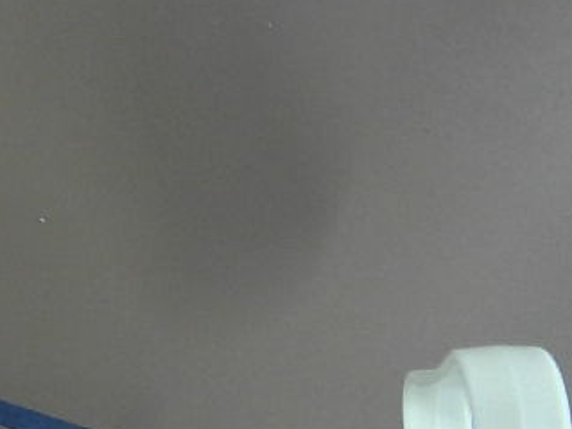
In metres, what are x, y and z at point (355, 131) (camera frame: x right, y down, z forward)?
(0.029, -0.034, 0.349)

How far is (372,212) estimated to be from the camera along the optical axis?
35.2 cm

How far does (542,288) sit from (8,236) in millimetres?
227

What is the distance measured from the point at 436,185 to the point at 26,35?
177 millimetres

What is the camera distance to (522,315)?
36.5cm

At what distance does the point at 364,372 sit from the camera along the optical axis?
13.94 inches

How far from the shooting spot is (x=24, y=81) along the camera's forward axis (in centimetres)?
32.5

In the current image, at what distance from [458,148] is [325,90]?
6.2cm

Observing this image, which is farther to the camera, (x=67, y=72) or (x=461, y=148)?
(x=461, y=148)

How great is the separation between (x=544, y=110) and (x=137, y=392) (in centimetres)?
20.9

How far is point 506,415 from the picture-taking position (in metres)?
0.168

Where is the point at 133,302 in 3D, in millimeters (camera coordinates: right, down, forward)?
(-62, 36, 336)

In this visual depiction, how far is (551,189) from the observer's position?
365mm

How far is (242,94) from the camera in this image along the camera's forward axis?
1.117 ft

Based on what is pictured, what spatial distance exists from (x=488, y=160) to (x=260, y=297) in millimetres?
113

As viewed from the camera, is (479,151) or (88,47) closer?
(88,47)

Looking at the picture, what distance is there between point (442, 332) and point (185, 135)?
0.138 meters

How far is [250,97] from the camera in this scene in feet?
1.119

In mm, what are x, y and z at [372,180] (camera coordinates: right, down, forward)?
(36, -14, 351)

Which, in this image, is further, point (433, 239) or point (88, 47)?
point (433, 239)

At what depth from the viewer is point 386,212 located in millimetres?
353
